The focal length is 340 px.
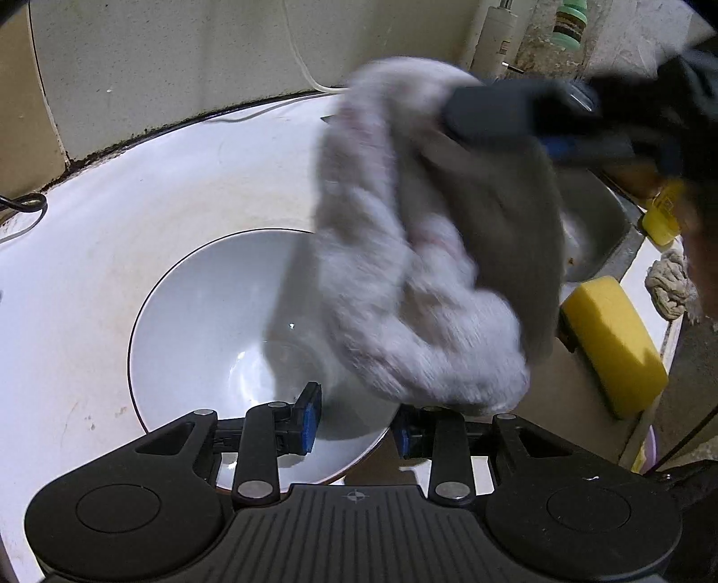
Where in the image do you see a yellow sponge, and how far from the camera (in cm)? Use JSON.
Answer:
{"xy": [615, 345], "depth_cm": 19.8}

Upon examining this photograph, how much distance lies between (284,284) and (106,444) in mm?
146

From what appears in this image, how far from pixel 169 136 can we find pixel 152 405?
1.120ft

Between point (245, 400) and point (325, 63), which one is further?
point (325, 63)

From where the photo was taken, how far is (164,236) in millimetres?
233

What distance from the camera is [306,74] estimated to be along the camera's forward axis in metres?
0.36

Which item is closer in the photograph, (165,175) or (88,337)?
(88,337)

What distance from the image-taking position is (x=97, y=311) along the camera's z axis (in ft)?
0.62

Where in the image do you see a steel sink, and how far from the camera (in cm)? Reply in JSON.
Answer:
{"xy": [597, 224], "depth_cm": 45.1}

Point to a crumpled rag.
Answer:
[671, 287]

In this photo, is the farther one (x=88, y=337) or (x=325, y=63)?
(x=325, y=63)

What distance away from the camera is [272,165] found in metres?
0.30

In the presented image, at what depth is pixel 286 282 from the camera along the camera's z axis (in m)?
0.17

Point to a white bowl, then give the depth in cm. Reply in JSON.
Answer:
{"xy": [216, 341], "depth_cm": 15.8}

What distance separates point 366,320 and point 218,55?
387 millimetres

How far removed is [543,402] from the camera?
7.97 inches

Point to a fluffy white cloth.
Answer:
[404, 251]

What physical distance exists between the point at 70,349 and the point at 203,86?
323mm

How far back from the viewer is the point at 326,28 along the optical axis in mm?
319

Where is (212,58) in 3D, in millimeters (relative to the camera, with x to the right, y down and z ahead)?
(-164, -292, 278)

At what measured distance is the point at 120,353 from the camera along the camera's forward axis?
0.18m

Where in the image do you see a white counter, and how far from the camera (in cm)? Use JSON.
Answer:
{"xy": [112, 189], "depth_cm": 25.6}

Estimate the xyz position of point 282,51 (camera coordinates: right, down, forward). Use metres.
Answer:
(-0.090, -0.327, 0.321)
